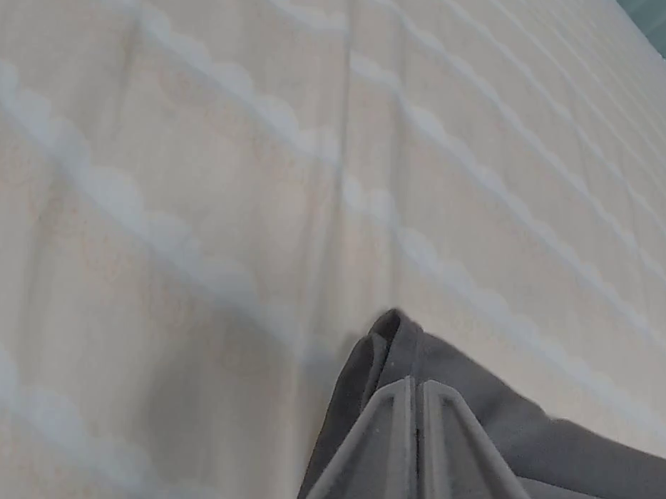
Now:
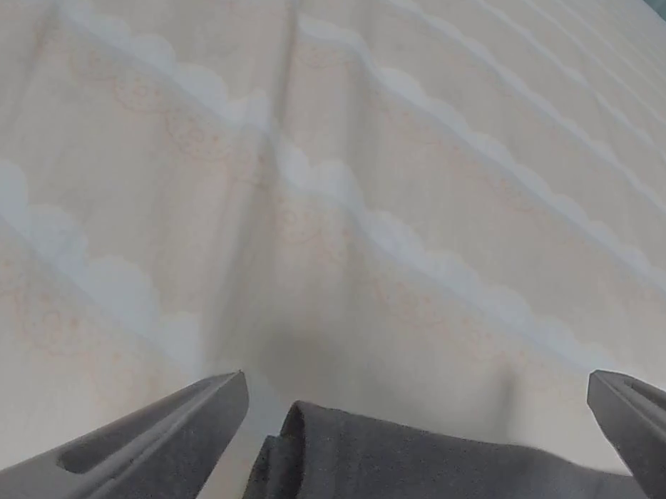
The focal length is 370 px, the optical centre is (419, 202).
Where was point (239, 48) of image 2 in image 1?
[305, 83]
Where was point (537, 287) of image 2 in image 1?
[515, 292]
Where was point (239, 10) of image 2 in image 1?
[301, 43]
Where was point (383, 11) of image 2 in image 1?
[414, 49]
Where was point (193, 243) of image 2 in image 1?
[283, 248]
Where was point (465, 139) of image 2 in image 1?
[472, 171]
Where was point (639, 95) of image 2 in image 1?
[617, 129]
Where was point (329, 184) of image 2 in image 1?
[377, 207]
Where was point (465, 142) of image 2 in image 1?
[472, 174]
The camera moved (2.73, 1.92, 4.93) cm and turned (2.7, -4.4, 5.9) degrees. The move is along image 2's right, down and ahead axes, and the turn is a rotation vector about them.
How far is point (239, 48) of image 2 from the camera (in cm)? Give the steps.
Same point in image 1: (305, 83)
Lens distortion: too large to triangulate
Estimated depth ≈ 14.8 cm
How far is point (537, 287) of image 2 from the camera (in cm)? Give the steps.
Same point in image 1: (515, 292)
Lens distortion: small
With the camera's turn undone = (515, 292) rotated by (-2.7, 4.4, -5.9) degrees = (557, 301)
Shift in x = 557 − 537 = 20 px
Pixels from centre = 557 − 419 = 138 px
Depth = (focal length × move right − pixels from centre × move ahead) ÷ shift = (370 × 2.73 − 138 × 4.93) ÷ 20 = (1010.1 − 680.34) ÷ 20 = 329.76 ÷ 20 = 16.5 cm
